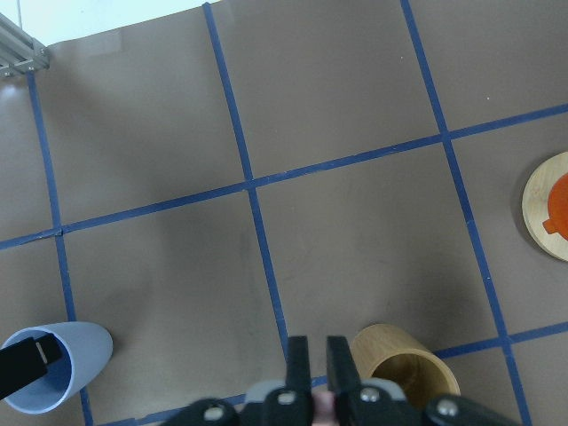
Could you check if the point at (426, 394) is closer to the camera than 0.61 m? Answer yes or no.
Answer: yes
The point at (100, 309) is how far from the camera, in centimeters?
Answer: Close to 49.1 cm.
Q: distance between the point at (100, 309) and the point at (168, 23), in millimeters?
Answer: Somewhere around 363 mm.
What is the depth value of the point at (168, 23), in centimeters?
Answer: It's 52.2 cm away.
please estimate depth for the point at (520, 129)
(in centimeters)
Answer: 47.8 cm or so.
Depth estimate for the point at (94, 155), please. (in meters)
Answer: Approximately 0.511 m.
